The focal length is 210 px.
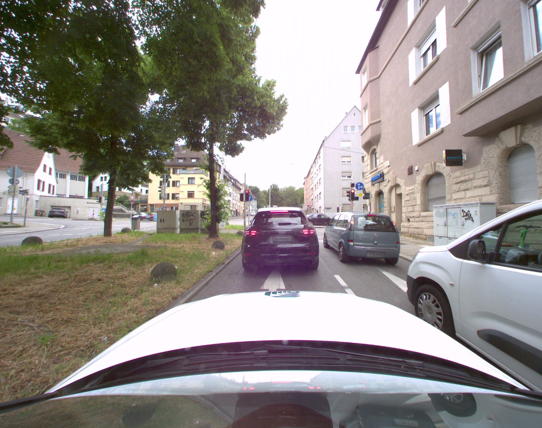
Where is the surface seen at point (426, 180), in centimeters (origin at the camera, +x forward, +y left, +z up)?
(1012, -762, 163)

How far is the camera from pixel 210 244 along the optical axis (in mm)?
8995

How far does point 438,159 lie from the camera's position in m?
9.13

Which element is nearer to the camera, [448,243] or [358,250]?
[448,243]

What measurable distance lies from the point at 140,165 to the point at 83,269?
20.8 feet

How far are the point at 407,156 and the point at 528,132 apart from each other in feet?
19.5

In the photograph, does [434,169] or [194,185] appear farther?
[194,185]

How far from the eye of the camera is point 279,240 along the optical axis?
4969 mm

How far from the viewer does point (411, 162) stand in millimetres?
11111

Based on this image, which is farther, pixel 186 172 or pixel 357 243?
pixel 186 172

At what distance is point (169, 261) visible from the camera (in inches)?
222

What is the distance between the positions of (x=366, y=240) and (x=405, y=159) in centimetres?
828

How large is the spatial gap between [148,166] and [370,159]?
1509 cm

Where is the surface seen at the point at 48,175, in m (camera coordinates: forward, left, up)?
(36.93, 36.65, 6.33)

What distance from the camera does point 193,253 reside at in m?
6.98

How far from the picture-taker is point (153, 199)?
2036 inches

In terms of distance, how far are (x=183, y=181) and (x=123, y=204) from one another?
21748mm

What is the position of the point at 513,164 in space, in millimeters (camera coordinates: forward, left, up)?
(6280, -7468, 1500)

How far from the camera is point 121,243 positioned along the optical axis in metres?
9.12

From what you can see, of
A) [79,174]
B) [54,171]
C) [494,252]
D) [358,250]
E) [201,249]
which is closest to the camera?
[494,252]

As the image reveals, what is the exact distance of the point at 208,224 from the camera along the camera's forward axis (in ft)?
34.0

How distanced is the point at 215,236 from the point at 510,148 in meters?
11.1

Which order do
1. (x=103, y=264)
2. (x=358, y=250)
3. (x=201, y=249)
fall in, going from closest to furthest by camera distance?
(x=103, y=264)
(x=358, y=250)
(x=201, y=249)
